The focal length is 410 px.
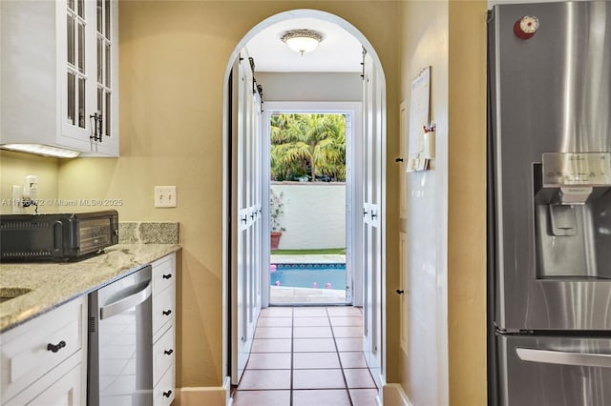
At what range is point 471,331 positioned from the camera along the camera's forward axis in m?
1.53

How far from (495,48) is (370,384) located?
6.98ft

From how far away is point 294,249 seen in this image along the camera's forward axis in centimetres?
722

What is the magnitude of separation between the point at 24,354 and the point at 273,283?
5.54 metres

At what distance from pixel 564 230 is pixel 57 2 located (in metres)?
2.10

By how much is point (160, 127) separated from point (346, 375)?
199cm

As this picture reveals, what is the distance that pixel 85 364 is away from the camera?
128 centimetres

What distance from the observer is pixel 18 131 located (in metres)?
1.65

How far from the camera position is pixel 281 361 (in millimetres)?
3059

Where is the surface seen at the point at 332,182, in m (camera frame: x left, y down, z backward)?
(-0.45, -0.34, -6.81)

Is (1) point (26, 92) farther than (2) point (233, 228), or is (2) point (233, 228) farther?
(2) point (233, 228)

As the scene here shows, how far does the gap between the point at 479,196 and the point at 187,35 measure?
1696 mm

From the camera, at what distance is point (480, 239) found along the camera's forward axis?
4.98 ft

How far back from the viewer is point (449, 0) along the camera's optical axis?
155 cm

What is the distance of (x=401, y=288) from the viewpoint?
7.38 feet

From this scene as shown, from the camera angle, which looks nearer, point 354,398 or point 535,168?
point 535,168

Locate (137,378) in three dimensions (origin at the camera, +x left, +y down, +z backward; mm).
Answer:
(673, 707, -1661)

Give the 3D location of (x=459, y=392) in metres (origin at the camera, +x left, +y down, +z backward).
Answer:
(-0.57, 0.70, -1.53)

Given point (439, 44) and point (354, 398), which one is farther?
point (354, 398)

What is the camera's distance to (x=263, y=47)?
3844 mm

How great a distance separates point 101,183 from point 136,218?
27cm
